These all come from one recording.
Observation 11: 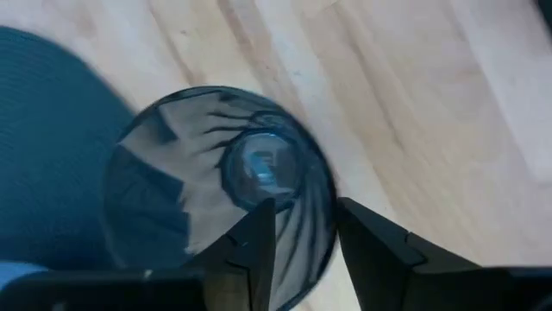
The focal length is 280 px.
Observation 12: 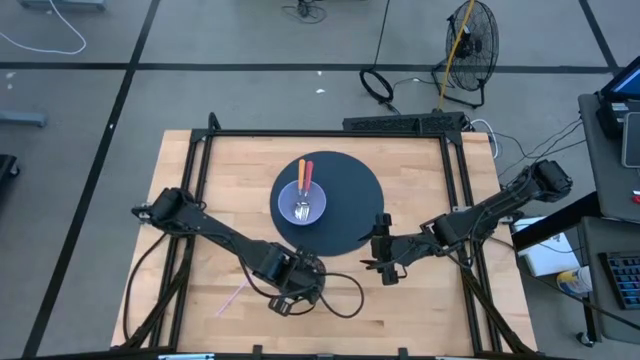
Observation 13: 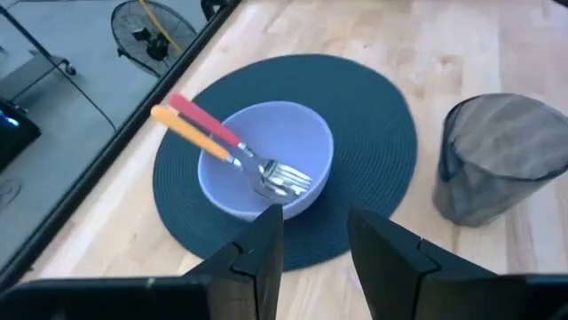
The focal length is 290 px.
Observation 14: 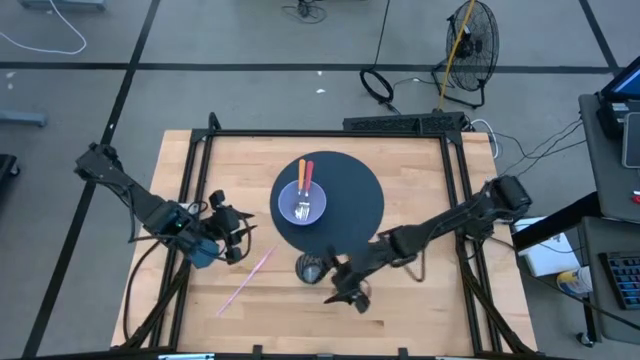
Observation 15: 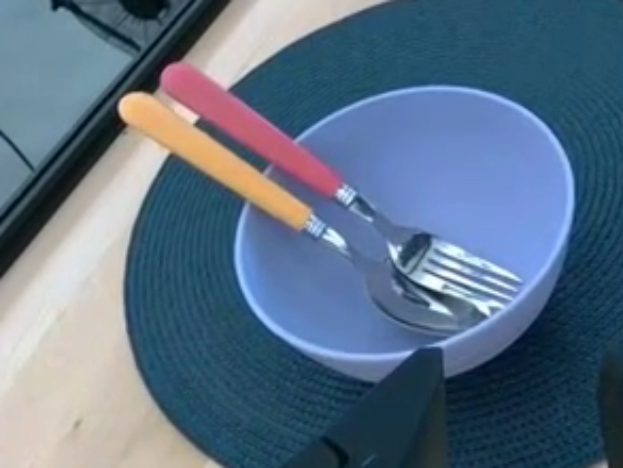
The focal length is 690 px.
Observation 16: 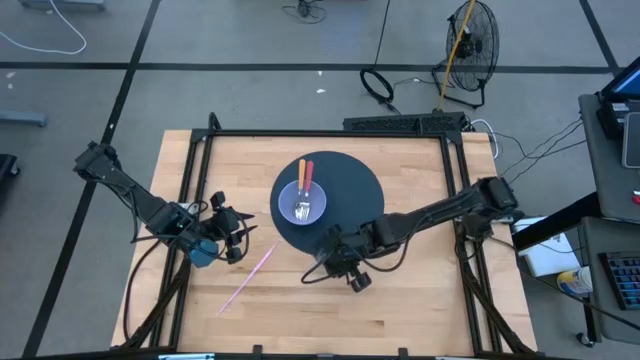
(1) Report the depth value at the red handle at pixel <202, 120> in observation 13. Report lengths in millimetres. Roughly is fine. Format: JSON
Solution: {"estimate_mm": 324}
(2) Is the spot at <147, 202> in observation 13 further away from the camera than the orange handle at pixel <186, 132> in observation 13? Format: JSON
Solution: {"estimate": true}
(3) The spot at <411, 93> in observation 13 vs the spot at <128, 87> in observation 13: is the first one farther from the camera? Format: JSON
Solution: {"estimate": false}
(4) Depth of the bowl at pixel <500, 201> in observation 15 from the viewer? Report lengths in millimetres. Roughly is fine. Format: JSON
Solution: {"estimate_mm": 318}
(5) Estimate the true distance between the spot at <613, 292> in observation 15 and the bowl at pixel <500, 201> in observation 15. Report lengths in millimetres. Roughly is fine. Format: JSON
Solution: {"estimate_mm": 68}
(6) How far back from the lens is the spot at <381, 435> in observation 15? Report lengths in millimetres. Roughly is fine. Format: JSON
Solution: {"estimate_mm": 74}
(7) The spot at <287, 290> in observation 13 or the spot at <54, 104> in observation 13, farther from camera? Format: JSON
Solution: {"estimate": "spot at <54, 104> in observation 13"}
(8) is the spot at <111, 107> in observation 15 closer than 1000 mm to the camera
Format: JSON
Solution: {"estimate": true}
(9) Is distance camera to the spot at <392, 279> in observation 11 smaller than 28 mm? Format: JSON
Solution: {"estimate": false}
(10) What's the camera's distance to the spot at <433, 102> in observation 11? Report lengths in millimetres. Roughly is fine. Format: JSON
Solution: {"estimate_mm": 180}
